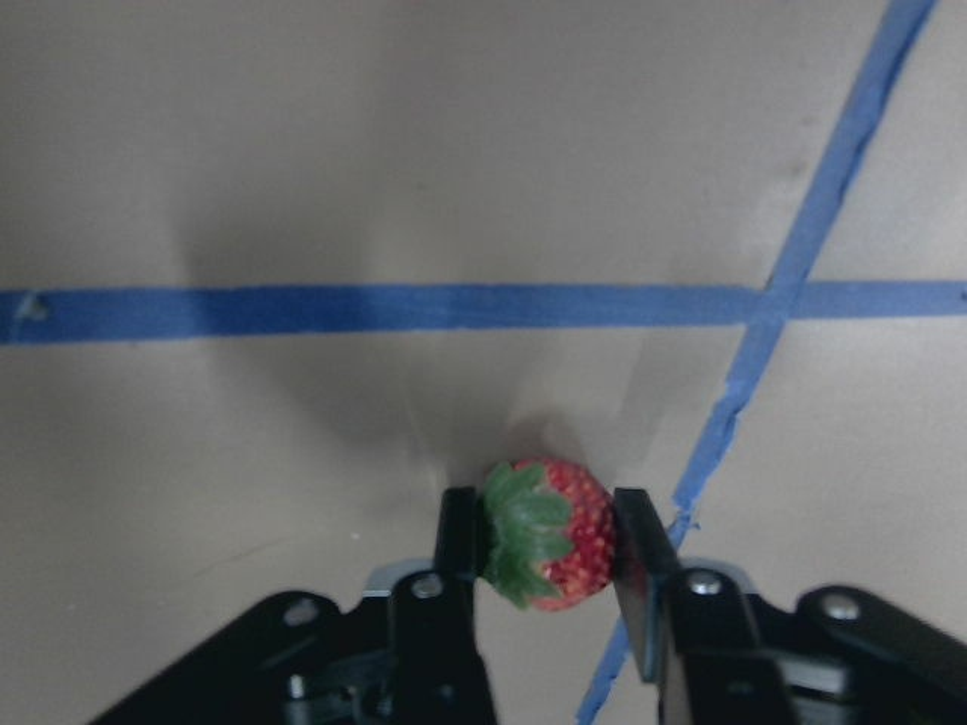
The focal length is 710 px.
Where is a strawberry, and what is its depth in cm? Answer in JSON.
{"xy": [546, 505], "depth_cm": 14.1}
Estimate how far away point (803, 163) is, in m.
0.130
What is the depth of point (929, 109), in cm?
13.1
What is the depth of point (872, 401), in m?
0.182
